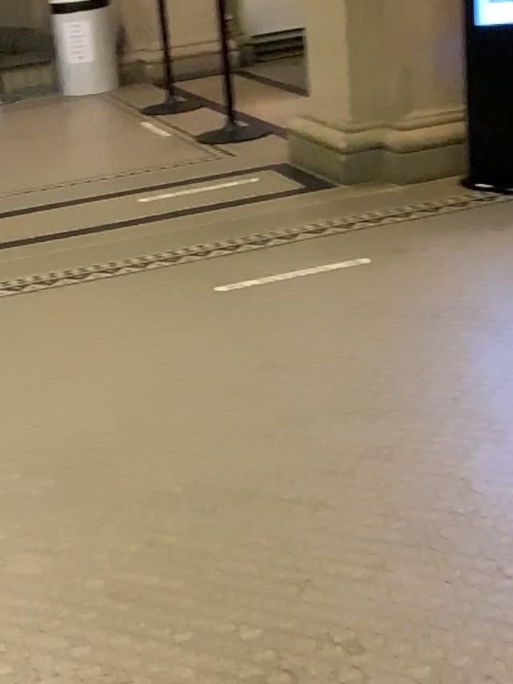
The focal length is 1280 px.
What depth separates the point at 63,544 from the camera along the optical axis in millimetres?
2836

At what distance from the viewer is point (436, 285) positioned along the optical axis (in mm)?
4363

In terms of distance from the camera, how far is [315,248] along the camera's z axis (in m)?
4.93

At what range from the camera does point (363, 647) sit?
2373 mm

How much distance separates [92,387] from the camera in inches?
147

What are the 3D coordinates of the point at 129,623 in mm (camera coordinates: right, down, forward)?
(-251, 554, 2511)

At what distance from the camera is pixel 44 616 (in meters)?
2.55

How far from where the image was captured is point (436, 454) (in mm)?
3129

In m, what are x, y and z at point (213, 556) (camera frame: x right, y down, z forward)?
(-0.09, 0.46, 2.74)

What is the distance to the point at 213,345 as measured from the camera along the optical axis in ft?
13.1

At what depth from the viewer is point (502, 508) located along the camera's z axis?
2841 mm
